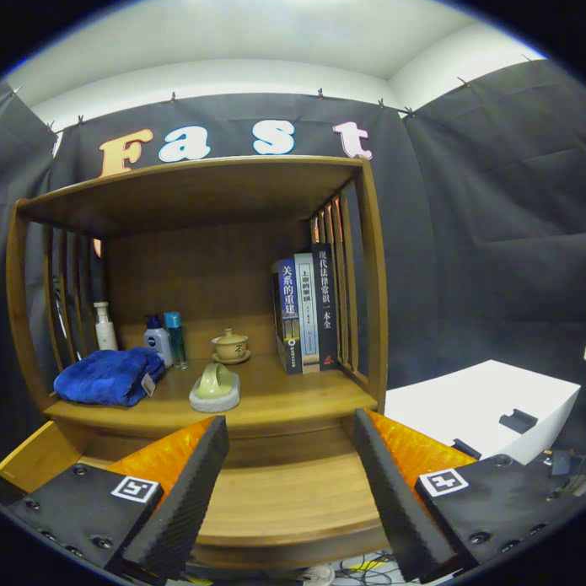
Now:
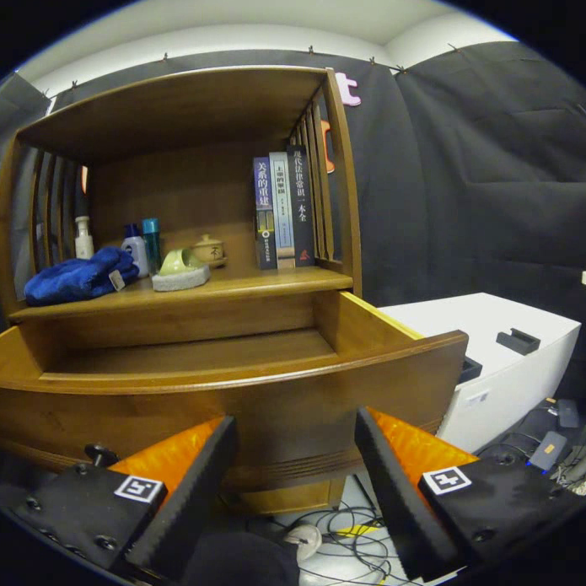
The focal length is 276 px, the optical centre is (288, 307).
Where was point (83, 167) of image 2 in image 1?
[96, 240]
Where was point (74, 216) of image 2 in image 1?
[92, 299]
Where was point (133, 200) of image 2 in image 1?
[150, 279]
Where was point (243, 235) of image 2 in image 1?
[264, 327]
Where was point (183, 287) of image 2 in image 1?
[221, 409]
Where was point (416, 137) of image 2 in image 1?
[426, 196]
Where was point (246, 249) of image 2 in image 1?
[268, 343]
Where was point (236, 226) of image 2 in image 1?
[257, 318]
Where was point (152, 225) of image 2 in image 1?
[174, 320]
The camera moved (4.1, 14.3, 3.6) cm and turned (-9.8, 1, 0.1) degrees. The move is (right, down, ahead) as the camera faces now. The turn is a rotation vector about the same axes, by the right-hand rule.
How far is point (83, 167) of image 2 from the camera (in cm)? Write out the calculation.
In image 1: (96, 240)
Lens distortion: too large to triangulate
Depth by eye ~ 50.5 cm
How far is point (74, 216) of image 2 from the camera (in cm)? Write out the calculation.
In image 1: (92, 299)
Lens distortion: too large to triangulate
Depth by eye ~ 50.3 cm
